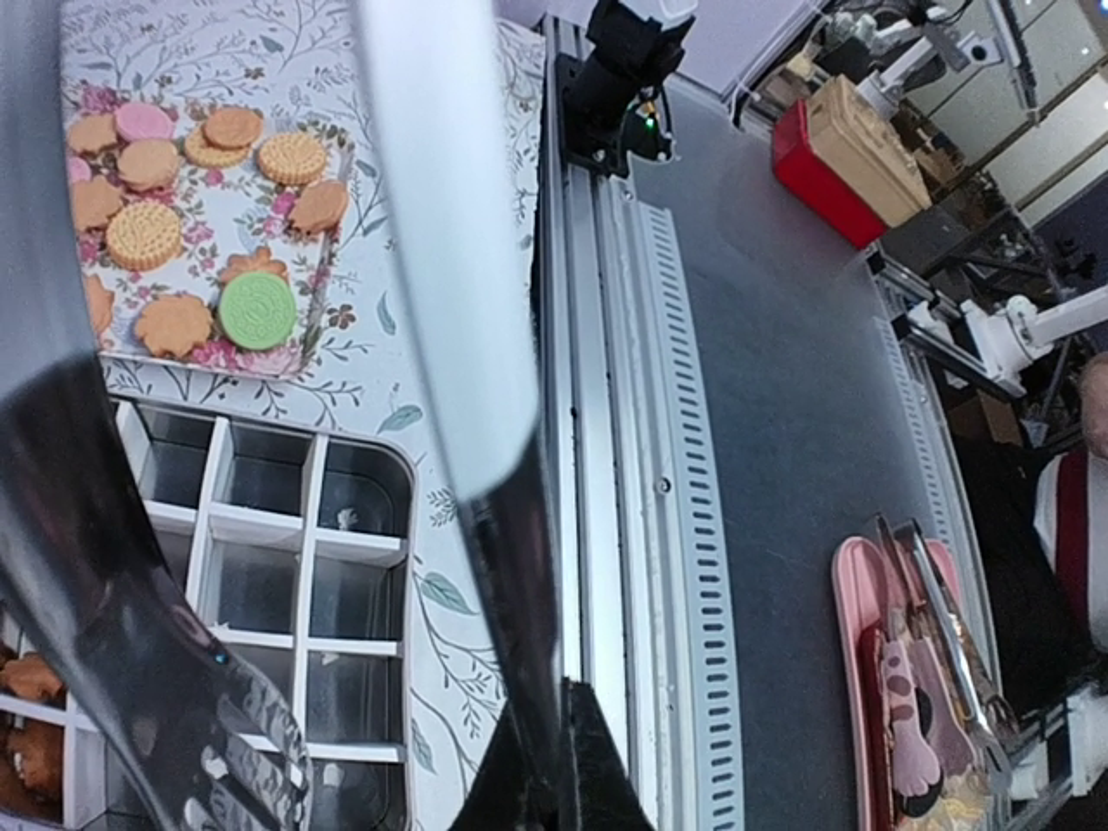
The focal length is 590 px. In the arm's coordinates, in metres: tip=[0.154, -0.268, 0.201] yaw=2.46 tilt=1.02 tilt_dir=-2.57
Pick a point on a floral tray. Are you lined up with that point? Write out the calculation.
Floral tray: pixel (232, 212)
Spot straight below the gripper: (364, 696)
Gap right in the picture ≈ -0.128 m
Gap up in the picture ≈ 0.264 m
Picture right, in the arm's axes = (cos(yaw), sin(yaw)) = (cos(2.46), sin(2.46)) = (-0.777, 0.630)
Picture up, in the arm's axes = (-sin(yaw), cos(yaw)) = (-0.630, -0.777)
Move = gap right · picture right + gap up · picture up = -0.128 · (-0.777, 0.630) + 0.264 · (-0.630, -0.777) = (-0.067, -0.286) m
Target = tip + move = (0.154, -0.268) + (-0.067, -0.286) = (0.087, -0.554) m
Length of the move = √((-0.067)² + (-0.286)²) = 0.294 m
Lined up (within 0.02 m)? 0.294 ≥ 0.02, so no
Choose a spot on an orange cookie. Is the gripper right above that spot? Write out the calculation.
Orange cookie: pixel (175, 324)
Spot straight below the gripper: (364, 696)
Gap right in the picture ≈ -0.129 m
Gap up in the picture ≈ 0.166 m
Picture right, in the arm's axes = (cos(yaw), sin(yaw)) = (cos(2.46), sin(2.46)) = (-0.777, 0.630)
Picture up, in the arm's axes = (-sin(yaw), cos(yaw)) = (-0.630, -0.777)
Move = gap right · picture right + gap up · picture up = -0.129 · (-0.777, 0.630) + 0.166 · (-0.630, -0.777) = (-0.004, -0.210) m
Target = tip + move = (0.154, -0.268) + (-0.004, -0.210) = (0.150, -0.478) m
Length of the move = √((-0.004)² + (-0.210)²) = 0.210 m
Lined up (within 0.02 m)? 0.210 ≥ 0.02, so no
